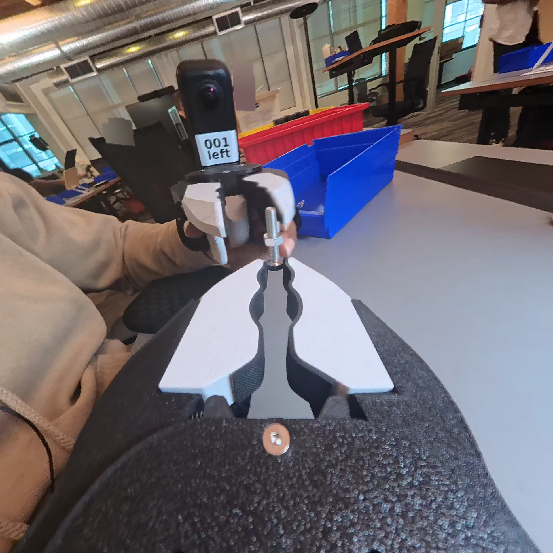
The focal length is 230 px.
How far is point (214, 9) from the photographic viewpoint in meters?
4.329

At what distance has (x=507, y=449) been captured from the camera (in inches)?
5.44

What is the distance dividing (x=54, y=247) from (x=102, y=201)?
13.326 feet

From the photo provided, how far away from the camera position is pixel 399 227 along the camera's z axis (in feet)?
1.175

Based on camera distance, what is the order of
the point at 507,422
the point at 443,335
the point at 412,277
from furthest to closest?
the point at 412,277 > the point at 443,335 > the point at 507,422

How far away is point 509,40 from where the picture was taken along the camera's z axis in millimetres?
2234

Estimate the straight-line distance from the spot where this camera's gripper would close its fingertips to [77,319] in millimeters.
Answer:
273

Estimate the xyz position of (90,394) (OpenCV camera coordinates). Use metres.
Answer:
(-0.179, 0.113, 0.223)

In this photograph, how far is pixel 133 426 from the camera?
0.055m

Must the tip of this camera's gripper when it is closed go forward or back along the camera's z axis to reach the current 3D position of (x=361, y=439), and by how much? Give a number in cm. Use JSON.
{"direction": "back", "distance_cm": 9.5}

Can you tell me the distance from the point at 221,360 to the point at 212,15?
23.627 feet

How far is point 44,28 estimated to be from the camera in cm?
352.8

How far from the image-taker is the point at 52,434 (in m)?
0.177

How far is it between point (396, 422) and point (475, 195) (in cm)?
46.1

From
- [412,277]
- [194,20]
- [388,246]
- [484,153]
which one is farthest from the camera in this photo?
[194,20]

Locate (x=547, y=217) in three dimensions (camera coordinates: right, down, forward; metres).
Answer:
(0.337, -0.074, 0.288)

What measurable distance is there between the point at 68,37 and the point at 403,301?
645.6 cm

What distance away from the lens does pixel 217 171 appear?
0.213 meters

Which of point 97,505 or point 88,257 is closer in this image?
point 97,505

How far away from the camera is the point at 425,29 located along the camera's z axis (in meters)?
2.359

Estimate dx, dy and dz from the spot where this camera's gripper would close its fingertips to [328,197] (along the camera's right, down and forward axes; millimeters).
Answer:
(73, -103, 182)

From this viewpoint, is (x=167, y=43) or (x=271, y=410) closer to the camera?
(x=271, y=410)

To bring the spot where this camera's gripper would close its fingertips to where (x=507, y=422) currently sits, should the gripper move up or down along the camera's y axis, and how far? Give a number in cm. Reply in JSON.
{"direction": "down", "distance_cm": 10.1}

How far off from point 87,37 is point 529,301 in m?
6.694

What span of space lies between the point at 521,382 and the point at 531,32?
366.4 cm

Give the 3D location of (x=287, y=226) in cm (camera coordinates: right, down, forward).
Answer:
(0.8, -3.7, 17.2)

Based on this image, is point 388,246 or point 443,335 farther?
point 388,246
